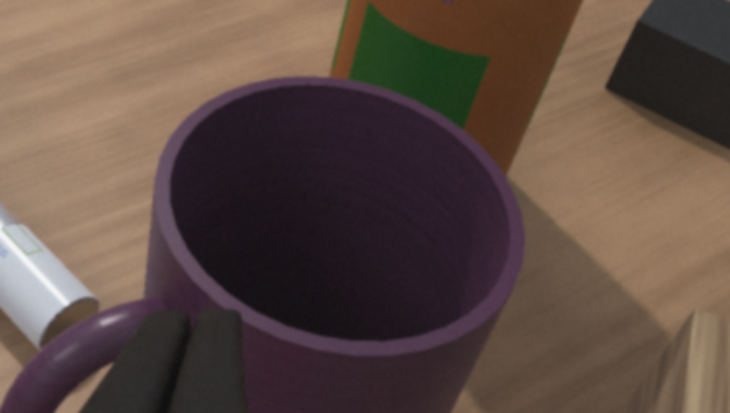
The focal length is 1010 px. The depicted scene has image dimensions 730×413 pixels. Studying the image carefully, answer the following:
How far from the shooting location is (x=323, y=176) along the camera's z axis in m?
0.249

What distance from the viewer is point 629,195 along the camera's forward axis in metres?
0.385

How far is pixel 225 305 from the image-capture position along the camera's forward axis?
0.181 m

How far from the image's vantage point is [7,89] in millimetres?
354

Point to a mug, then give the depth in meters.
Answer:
(319, 256), 0.271 meters
